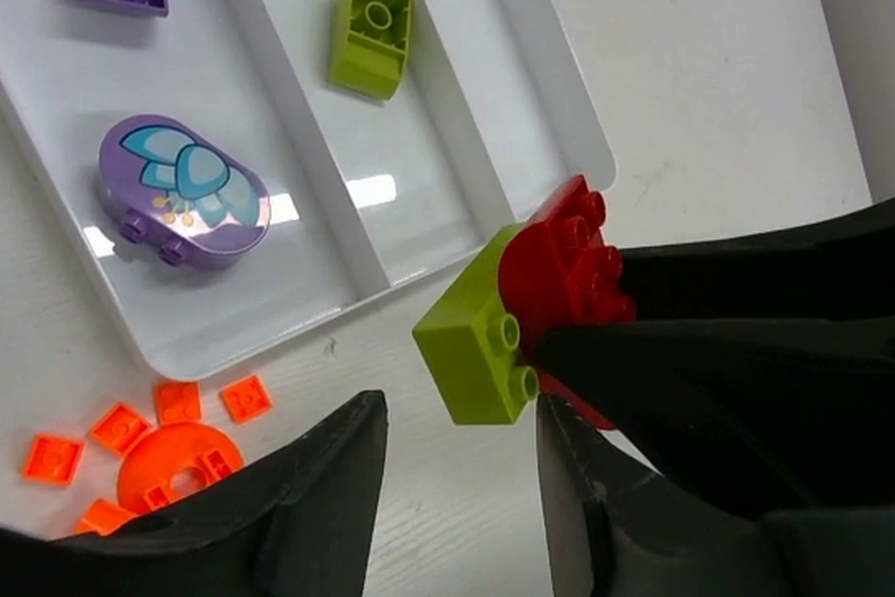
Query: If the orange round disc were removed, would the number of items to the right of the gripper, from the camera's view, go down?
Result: no
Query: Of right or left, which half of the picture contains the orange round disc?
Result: left
